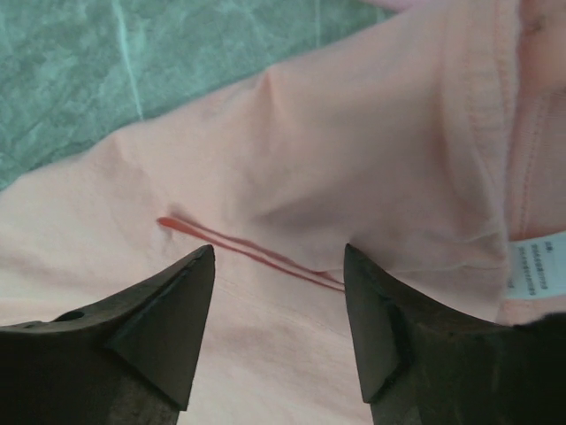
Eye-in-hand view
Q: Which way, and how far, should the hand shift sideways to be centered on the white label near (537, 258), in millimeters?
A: right by 98 millimeters
